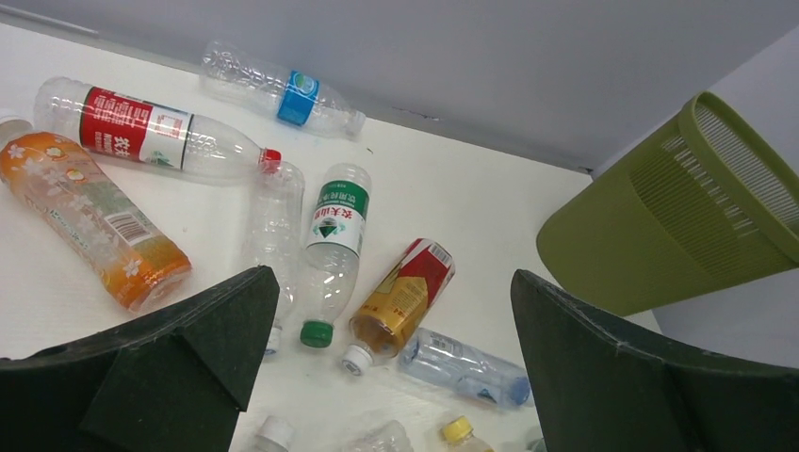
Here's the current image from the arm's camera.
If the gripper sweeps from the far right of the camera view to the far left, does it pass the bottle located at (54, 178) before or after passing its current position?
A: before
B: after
B
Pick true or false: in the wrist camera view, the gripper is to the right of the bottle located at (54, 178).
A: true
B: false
A
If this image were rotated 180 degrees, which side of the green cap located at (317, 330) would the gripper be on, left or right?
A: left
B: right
A
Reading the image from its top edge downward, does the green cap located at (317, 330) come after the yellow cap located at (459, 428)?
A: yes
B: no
B
